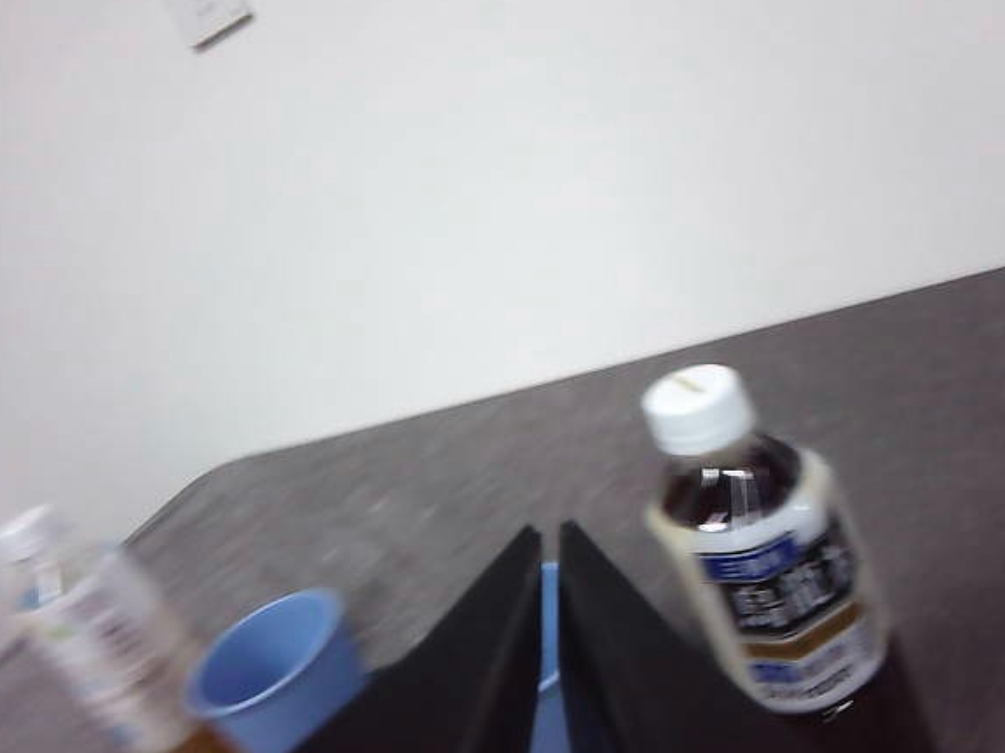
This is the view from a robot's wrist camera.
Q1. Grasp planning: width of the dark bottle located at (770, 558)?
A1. roughly 5.5 cm

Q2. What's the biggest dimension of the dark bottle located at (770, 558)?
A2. roughly 12.4 cm

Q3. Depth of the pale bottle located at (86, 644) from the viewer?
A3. roughly 42.7 cm

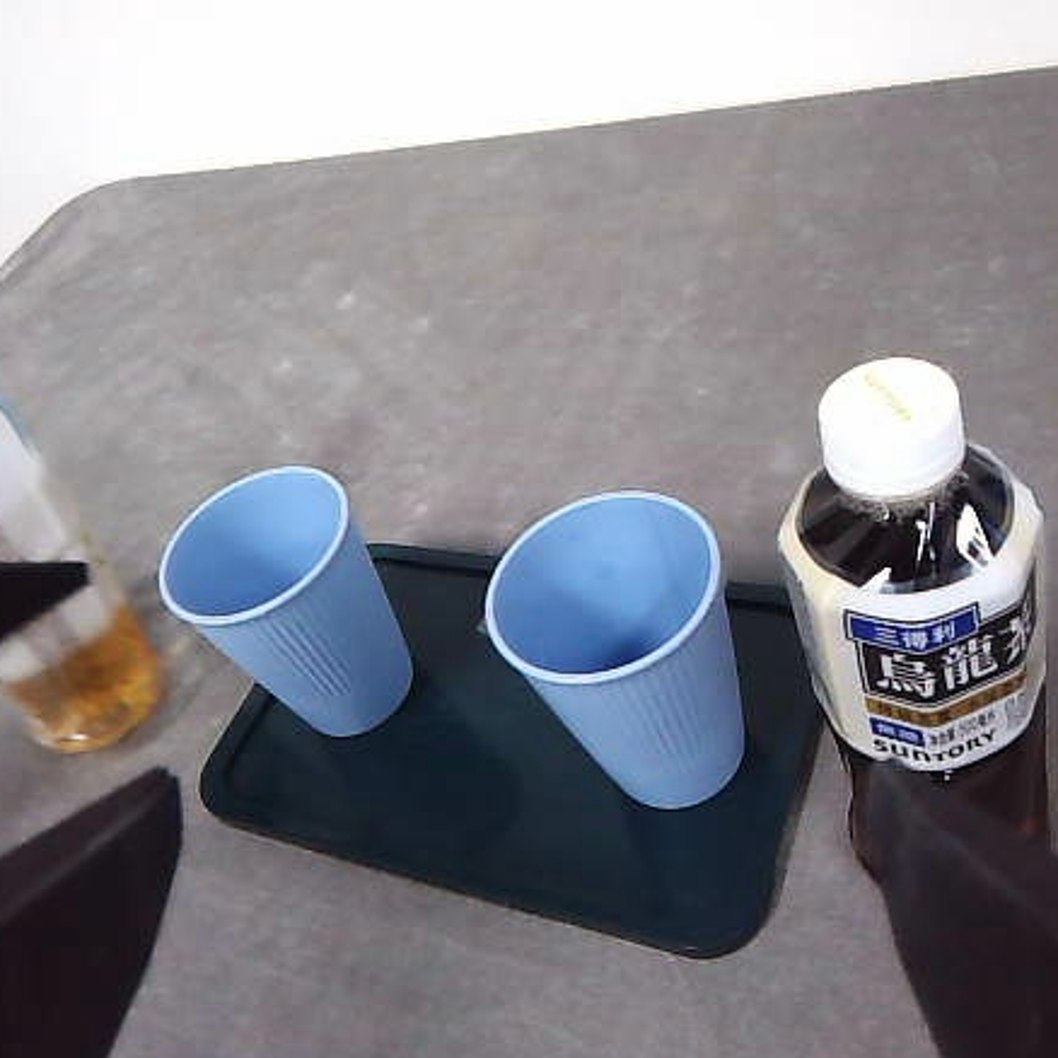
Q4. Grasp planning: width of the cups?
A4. roughly 7.3 cm

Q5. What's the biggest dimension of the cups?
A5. roughly 12.0 cm

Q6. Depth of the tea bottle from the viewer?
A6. roughly 51.1 cm

